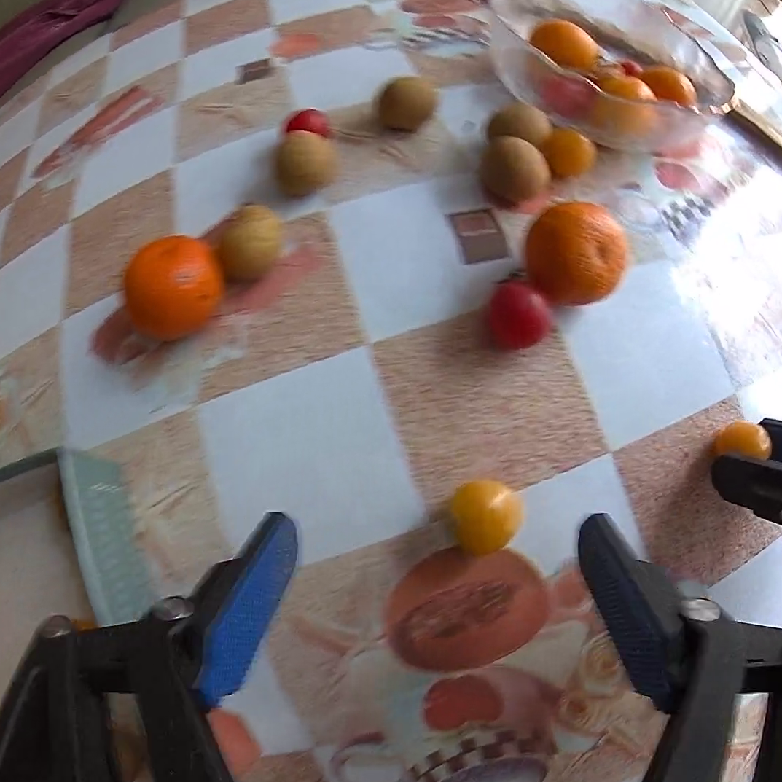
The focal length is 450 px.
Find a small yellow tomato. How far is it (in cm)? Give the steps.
Pixel: (485, 515)
Endpoints: (451, 527), (523, 503)
Size in pixels = √((523 − 451)² + (527 − 503)²) = 76 px
Real size ≈ 2.2 cm
Distance from the camera = focal length × real size / size in pixels = 450 × 2.2 / 76 = 13.0 cm
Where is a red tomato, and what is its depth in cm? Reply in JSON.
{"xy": [307, 122], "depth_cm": 15.9}
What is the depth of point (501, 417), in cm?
14.8
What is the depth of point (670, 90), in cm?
16.1
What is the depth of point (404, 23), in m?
0.209
